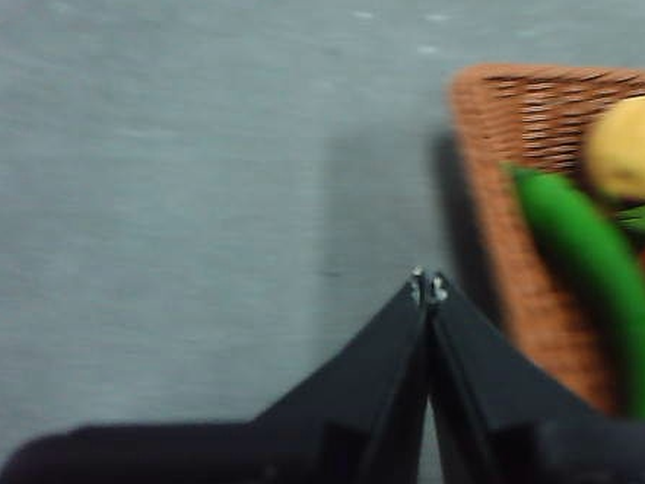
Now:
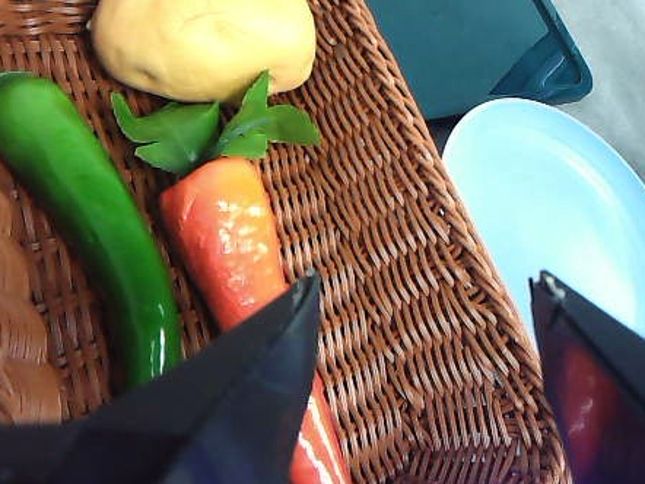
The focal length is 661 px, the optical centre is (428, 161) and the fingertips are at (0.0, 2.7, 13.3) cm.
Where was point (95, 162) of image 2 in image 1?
[595, 223]
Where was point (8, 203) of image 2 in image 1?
[533, 257]
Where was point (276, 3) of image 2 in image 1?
out of view
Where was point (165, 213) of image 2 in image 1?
out of view
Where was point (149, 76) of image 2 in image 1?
[630, 176]
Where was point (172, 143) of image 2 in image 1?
out of view
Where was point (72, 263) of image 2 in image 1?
[580, 308]
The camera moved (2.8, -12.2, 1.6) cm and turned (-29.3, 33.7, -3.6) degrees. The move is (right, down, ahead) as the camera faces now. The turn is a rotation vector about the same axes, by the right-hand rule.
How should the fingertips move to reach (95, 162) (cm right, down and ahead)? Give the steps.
Match in image 1: (595, 223)
Lens distortion: small
Without the rotation = (595, 223) rotated by (29.3, -33.7, 3.6) degrees = (188, -149)
Parallax in y = -149 - 162 = -311 px
Pixels from centre = -149 - 161 = -310 px
Depth = (focal length * move down - pixels from centre * move ahead) / parallax = (661 * (-12.2) - (-310) * 1.6) / (-311) = (-8064.2 - (-496)) / (-311) = -7568.2 / (-311) = 24.3 cm
Right of the camera = (x - centre x) * depth / focal length = (95 - 428) * 24.3 / 661 = -12.2 cm
Down from the camera = (y - centre y) * depth / focal length = (162 - 161) * 24.3 / 661 = 0.0 cm
Offset = (right, down, depth) - fingertips = (-12.2, 0.0, 24.3) - (0.0, 2.7, 13.3) = (-12.2, -2.7, 11.0) cm
Between the fingers? no
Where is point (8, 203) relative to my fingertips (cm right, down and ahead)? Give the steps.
Match in image 1: (533, 257)
Lens distortion: small
Without the rotation = (533, 257) rotated by (29.3, -33.7, 3.6) degrees = (113, -119)
Parallax in y = -119 - 203 = -322 px
Pixels from centre = -119 - 161 = -280 px
Depth = (focal length * move down - pixels from centre * move ahead) / parallax = (661 * (-12.2) - (-280) * 1.6) / (-322) = (-8064.2 - (-448)) / (-322) = -7616.2 / (-322) = 23.7 cm
Right of the camera = (x - centre x) * depth / focal length = (8 - 428) * 23.7 / 661 = -15.1 cm
Down from the camera = (y - centre y) * depth / focal length = (203 - 161) * 23.7 / 661 = 1.5 cm
Offset = (right, down, depth) - fingertips = (-15.1, 1.5, 23.7) - (0.0, 2.7, 13.3) = (-15.1, -1.2, 10.4) cm
Between the fingers? no
